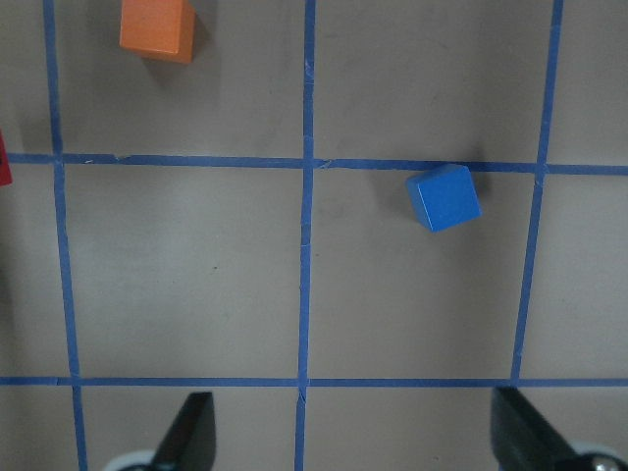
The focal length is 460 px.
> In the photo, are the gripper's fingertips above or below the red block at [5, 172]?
In the photo, the gripper's fingertips are below the red block at [5, 172].
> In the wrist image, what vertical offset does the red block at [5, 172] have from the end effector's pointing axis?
Estimate: 8.6 cm up.
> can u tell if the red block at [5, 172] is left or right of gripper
The red block at [5, 172]? left.
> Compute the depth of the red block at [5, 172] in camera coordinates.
40.1 cm or so.
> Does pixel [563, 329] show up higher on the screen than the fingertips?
Yes.
